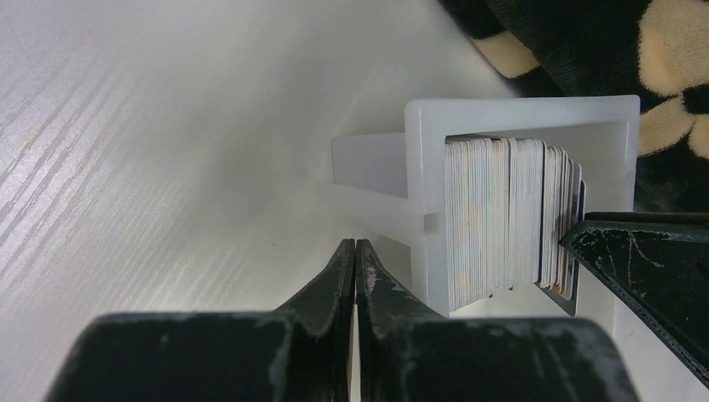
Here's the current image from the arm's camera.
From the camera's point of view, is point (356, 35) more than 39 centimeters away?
no
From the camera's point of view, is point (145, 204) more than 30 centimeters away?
no
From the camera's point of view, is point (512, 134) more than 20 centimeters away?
no
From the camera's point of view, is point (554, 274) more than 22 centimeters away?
no
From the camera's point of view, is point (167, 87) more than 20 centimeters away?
no
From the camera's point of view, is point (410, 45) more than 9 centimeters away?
yes
